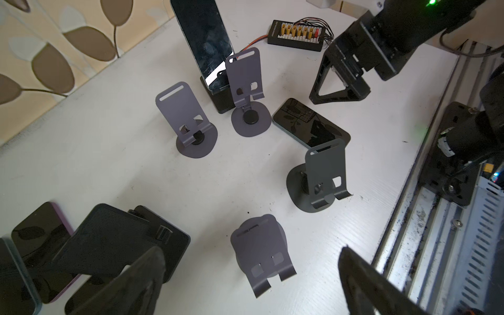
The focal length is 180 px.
In the photo, the grey stand at (262, 251) is found to the right of the gripper.
From where the picture was taken, the grey stand at (262, 251) is about 8.3 inches away.
